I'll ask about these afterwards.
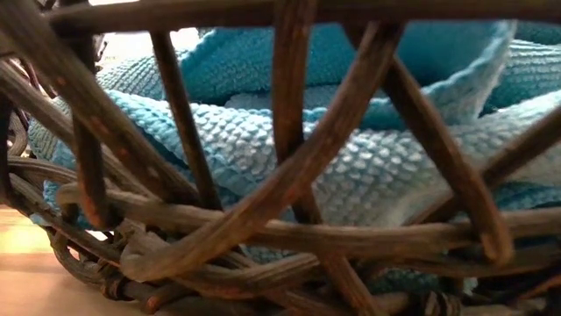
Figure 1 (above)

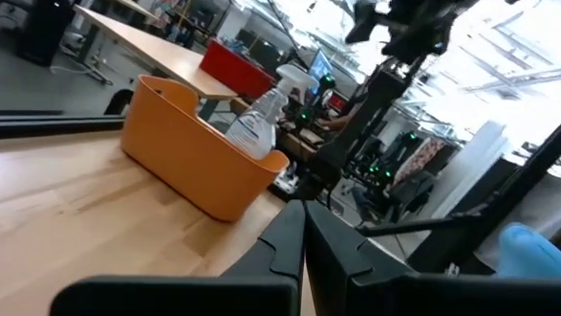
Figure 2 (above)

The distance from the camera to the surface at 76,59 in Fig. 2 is 3.41 metres.
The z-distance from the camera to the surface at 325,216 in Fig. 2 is 0.09 metres.
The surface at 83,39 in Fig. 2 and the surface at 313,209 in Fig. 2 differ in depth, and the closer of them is the surface at 313,209 in Fig. 2.
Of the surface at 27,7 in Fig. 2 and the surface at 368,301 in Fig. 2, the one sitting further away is the surface at 27,7 in Fig. 2.
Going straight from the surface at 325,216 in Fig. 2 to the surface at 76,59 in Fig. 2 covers 4.18 metres.
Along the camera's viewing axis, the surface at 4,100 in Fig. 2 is 2.00 metres out.
